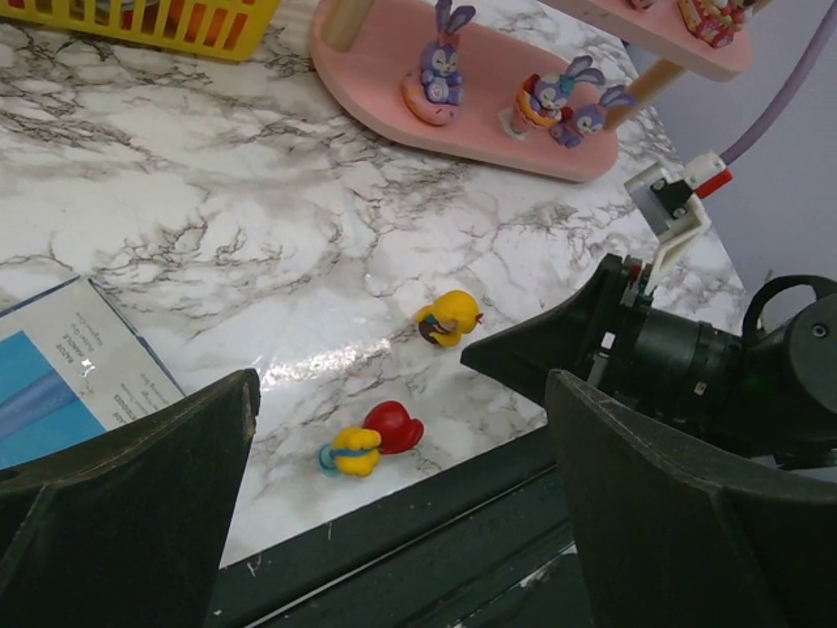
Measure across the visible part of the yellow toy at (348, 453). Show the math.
Physical size ≈ 2.8 cm
Opposite edges: (347, 474), (351, 427)
Size in the image = √((351 - 347)² + (474 - 427)²) = 47 px
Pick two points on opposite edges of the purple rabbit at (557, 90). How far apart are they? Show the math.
Physical size ≈ 6.3 cm
Opposite edges: (532, 108), (591, 67)
Size in the image = √((591 - 532)² + (108 - 67)²) = 72 px
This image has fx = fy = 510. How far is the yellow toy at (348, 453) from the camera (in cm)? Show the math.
Depth = focal length · physical size / size in the image = 510 · 2.8 / 47 = 30.4 cm
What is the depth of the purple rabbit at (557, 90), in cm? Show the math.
Depth = focal length · physical size / size in the image = 510 · 6.3 / 72 = 44.6 cm
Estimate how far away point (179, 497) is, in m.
0.103
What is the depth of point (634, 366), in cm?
29.1
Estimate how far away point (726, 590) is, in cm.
6.4
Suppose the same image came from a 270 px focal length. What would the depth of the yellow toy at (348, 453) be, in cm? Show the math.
Depth = focal length · physical size / size in the image = 270 · 2.8 / 47 = 16.1 cm
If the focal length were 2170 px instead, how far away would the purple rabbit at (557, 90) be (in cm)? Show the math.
Depth = focal length · physical size / size in the image = 2170 · 6.3 / 72 = 189.9 cm
